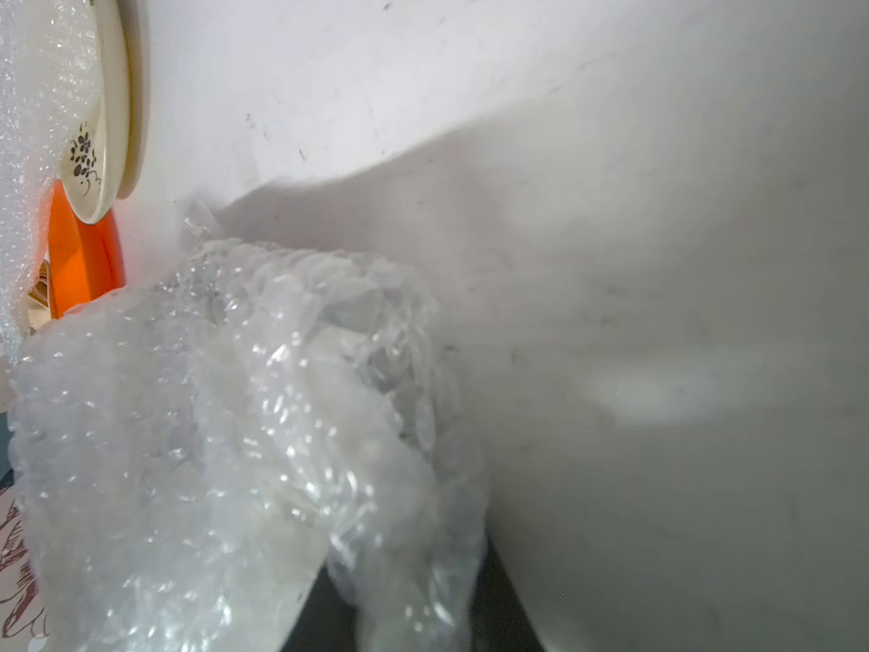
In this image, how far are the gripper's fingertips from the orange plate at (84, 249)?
~28.6 cm
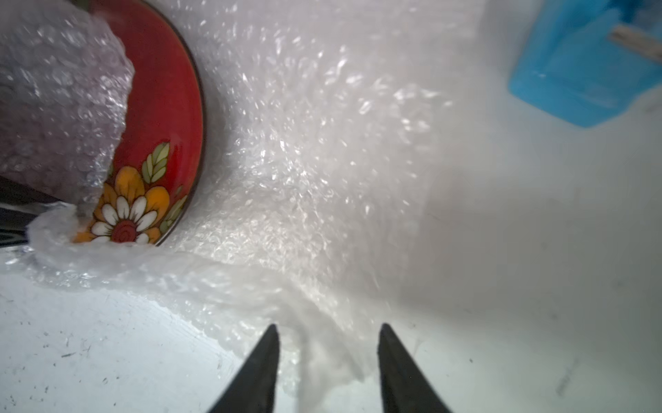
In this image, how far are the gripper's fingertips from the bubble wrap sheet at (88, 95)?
~19.9 cm
